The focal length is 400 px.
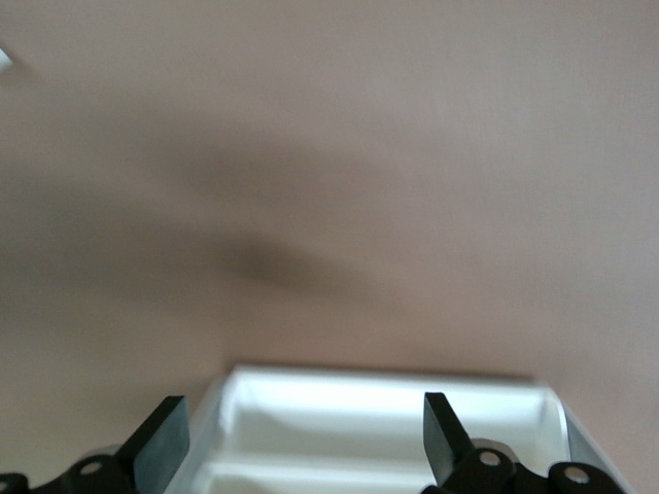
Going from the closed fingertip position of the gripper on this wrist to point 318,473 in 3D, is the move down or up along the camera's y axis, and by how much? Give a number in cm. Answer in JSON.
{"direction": "down", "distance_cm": 8.2}

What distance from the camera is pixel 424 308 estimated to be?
31.1cm

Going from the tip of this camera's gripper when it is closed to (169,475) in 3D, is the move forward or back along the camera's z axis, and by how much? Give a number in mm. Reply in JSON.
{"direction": "back", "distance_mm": 30}

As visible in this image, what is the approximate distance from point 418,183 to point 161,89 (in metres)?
0.188

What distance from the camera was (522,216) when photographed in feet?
0.941

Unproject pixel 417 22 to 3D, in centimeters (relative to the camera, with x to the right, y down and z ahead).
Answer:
(5.4, -14.6, 25.1)

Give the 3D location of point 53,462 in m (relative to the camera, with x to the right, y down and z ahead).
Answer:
(-0.261, 0.198, 0.370)

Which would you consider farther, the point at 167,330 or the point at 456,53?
the point at 167,330

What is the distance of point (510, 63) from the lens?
25.7cm

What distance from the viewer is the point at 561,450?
0.285 meters

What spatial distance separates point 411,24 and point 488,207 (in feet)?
0.437

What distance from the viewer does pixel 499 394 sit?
0.304 meters

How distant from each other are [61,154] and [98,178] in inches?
1.16

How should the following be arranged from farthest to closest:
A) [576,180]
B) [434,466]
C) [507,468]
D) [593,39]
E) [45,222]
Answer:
[45,222]
[576,180]
[593,39]
[434,466]
[507,468]

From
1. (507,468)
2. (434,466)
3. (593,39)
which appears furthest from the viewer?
(593,39)

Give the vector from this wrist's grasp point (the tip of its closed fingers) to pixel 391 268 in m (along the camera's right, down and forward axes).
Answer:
(0.055, -0.050, 0.137)

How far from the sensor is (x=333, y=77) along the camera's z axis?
263 mm

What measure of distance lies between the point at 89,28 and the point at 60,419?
0.324 meters

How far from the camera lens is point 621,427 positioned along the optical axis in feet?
1.101

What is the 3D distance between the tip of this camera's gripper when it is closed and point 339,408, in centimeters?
16.9

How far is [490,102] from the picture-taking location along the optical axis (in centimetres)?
26.4

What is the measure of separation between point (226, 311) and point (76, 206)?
135mm

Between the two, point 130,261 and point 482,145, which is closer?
point 482,145

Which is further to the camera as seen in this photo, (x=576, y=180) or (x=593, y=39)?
(x=576, y=180)

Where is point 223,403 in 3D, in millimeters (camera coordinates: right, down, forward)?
(-83, 117, 304)

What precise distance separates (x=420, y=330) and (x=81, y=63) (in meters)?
0.308

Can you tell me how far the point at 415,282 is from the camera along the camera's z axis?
0.305 metres
